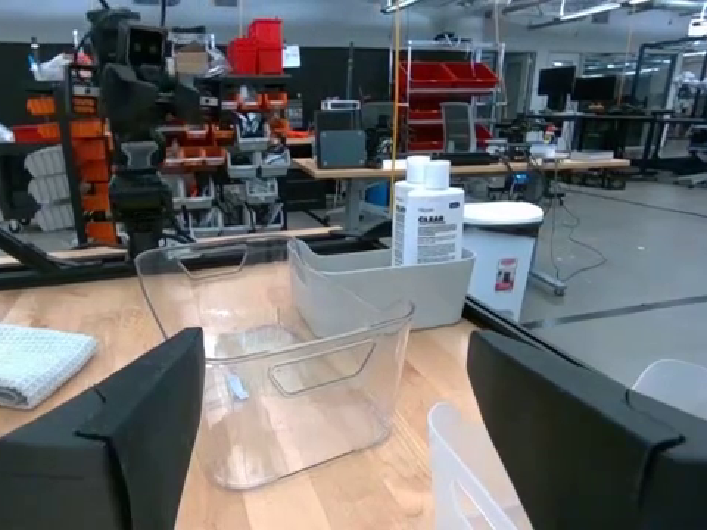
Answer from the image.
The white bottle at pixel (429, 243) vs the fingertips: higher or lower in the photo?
higher
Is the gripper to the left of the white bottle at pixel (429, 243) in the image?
yes
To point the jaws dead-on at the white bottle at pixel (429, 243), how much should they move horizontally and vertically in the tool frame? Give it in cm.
right 13.4 cm, then down 10.5 cm
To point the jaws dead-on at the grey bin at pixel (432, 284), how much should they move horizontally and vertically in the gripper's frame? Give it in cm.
right 13.8 cm, then down 14.9 cm
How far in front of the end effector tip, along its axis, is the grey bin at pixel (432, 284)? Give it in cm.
39.4 cm
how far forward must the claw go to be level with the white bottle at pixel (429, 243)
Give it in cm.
40.7 cm
